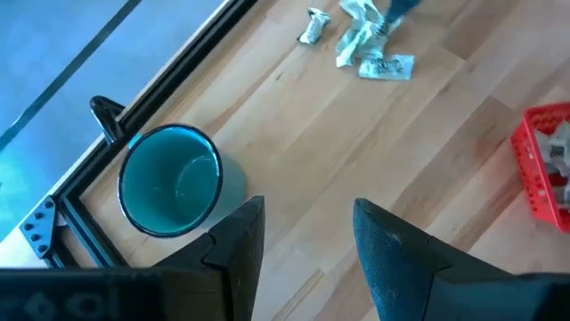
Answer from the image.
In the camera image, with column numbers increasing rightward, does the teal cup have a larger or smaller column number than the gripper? Smaller.
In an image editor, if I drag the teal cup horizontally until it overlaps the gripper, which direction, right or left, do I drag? Right.
